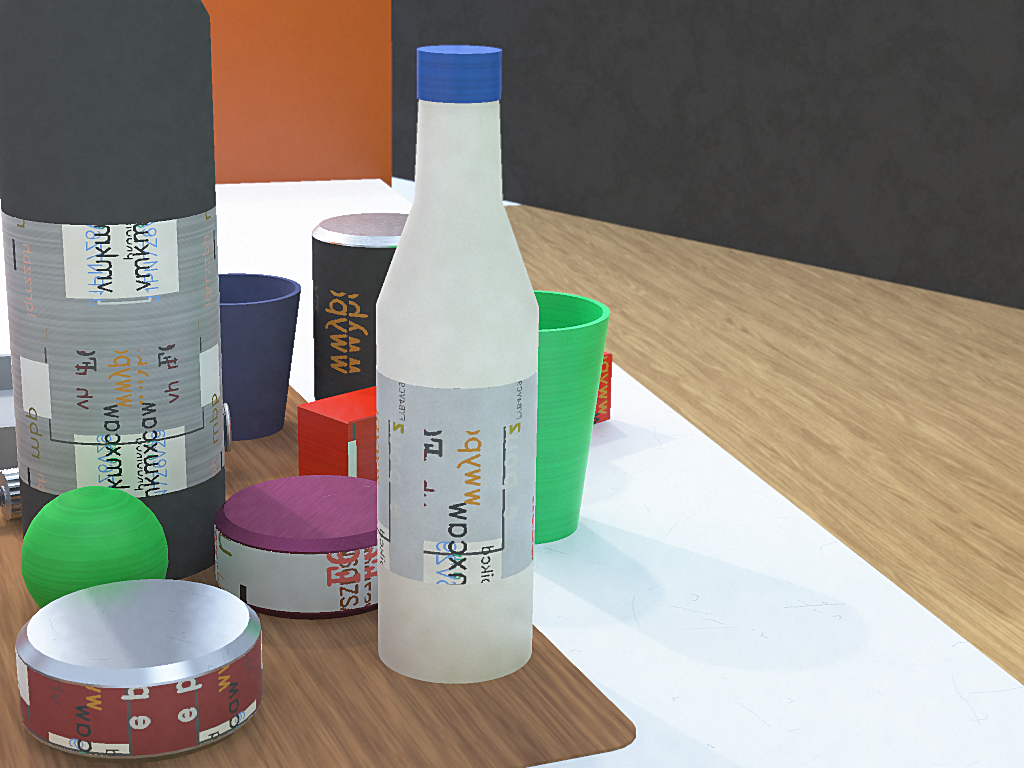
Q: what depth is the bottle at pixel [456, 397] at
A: 24.4in
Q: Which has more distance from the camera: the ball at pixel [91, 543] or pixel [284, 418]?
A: pixel [284, 418]
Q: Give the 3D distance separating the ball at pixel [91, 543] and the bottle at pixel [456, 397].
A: 6.2in
